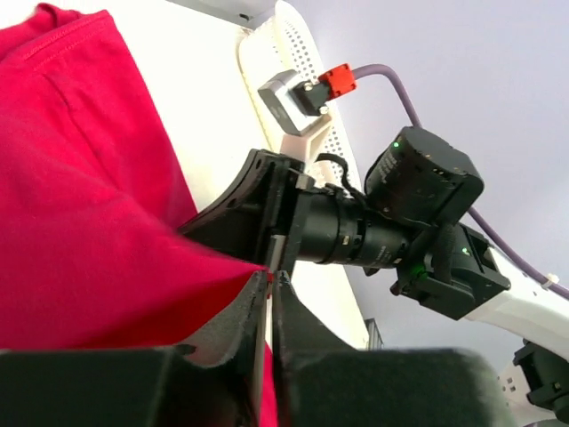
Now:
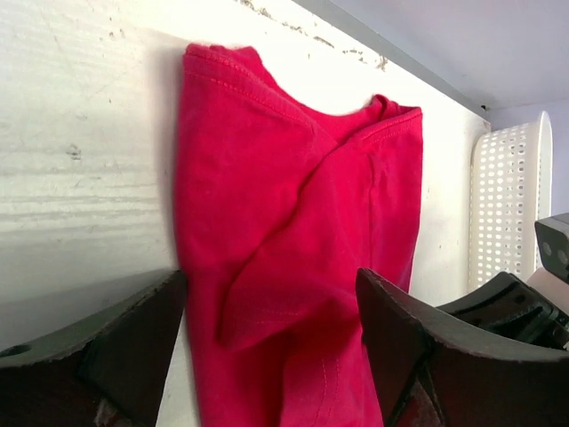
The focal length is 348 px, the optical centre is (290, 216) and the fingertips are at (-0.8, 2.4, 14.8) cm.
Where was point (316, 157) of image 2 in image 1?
out of view
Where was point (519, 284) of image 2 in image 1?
[259, 151]
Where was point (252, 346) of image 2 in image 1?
out of view
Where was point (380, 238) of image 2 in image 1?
[122, 163]
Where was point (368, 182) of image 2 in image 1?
[61, 107]
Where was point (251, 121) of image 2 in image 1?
out of view
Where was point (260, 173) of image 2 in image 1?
out of view
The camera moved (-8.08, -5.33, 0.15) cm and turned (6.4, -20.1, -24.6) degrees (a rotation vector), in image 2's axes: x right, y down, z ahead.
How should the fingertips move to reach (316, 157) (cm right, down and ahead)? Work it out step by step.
Match in image 1: out of view, so can't triangulate
Depth ≈ 20.6 cm
Right of the camera = (x − centre x) × depth ÷ focal length = (316 − 290) × 20.6 ÷ 348 = 1.5 cm
Down from the camera = (y − centre y) × depth ÷ focal length = (157 − 216) × 20.6 ÷ 348 = -3.5 cm
Offset = (right, down, depth) − fingertips = (1.5, -3.5, 20.6) − (-0.8, 2.4, 14.8) = (2.3, -5.9, 5.8) cm
Is that point where the fingertips would close? no
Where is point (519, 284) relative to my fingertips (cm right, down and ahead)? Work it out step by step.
Match in image 1: (259, 151)
Lens distortion: small
Corrected for the turn = (259, 151) rotated by (-6.4, 20.1, 24.6) degrees = (402, 207)
Parallax in x = 402 − 519 = -117 px
Pixels from centre = 402 − 290 = 112 px
Depth = (focal length × move right − pixels from centre × move ahead) ÷ parallax = (348 × (-8.08) − 112 × 0.15) ÷ (-117) = (-2811.84 − 16.8) ÷ (-117) = -2828.64 ÷ (-117) = 24.2 cm
Right of the camera ≈ 16.2 cm
Down from the camera ≈ 4.8 cm
Offset = (right, down, depth) − fingertips = (16.2, 4.8, 24.2) − (-0.8, 2.4, 14.8) = (17.0, 2.4, 9.4) cm
Is that point where the fingertips would close? no
